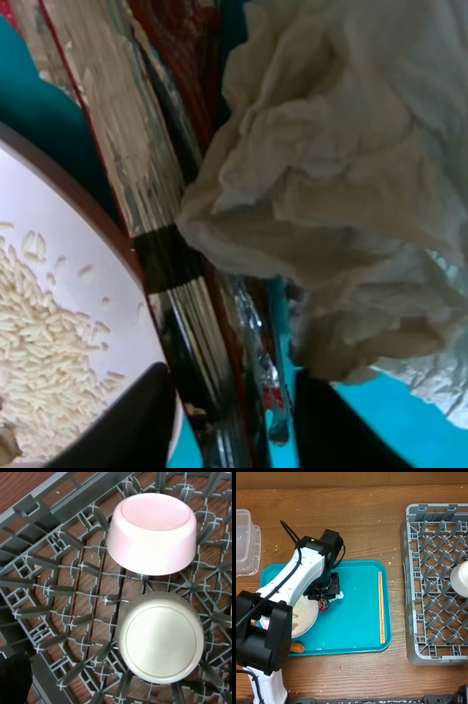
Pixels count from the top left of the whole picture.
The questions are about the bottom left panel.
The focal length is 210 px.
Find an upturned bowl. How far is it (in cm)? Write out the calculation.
Location: (151, 533)
Endpoints: (107, 534), (196, 534)
Span in pixels = 196 − 107 = 89 px
Physical span ≈ 10.1 cm
Distance = focal length × physical span / span in pixels = 210 × 10.1 / 89 = 23.8 cm
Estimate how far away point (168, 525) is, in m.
0.226
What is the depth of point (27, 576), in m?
0.341
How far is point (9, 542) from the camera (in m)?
0.302
